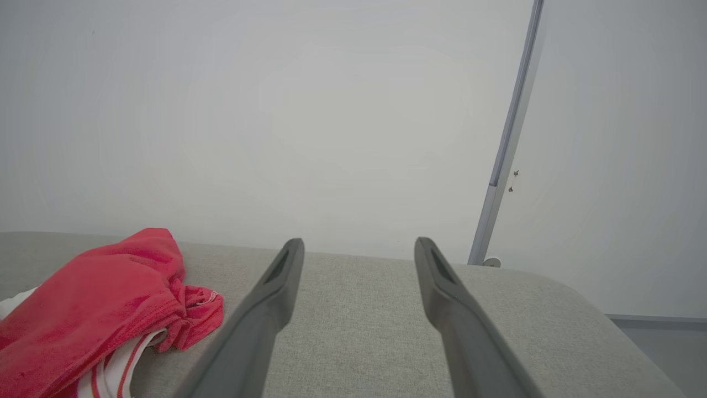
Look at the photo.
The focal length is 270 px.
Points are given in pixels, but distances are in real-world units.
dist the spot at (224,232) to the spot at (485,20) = 0.650 m
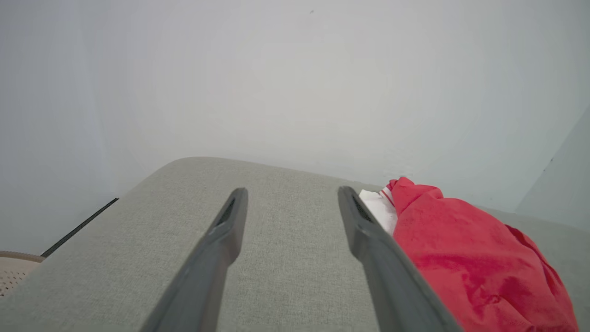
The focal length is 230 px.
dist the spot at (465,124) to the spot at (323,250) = 0.580 m
